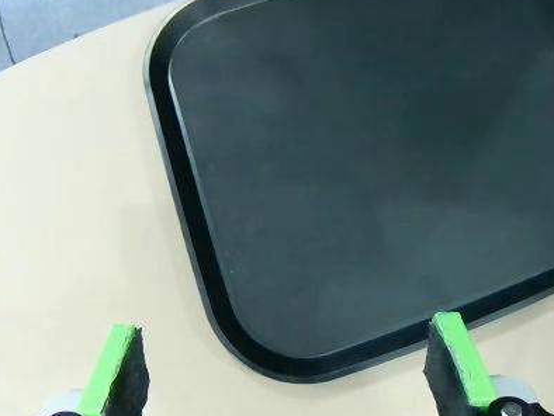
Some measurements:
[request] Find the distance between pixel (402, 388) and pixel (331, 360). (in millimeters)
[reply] ~48 mm.
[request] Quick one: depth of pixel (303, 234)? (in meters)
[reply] ~0.304 m.
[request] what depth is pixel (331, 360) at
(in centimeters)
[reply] ~28.5 cm.
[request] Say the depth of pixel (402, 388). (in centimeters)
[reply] ~28.6 cm.
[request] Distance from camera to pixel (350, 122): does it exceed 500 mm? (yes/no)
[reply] No.
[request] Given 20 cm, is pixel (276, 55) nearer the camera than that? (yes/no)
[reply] No.
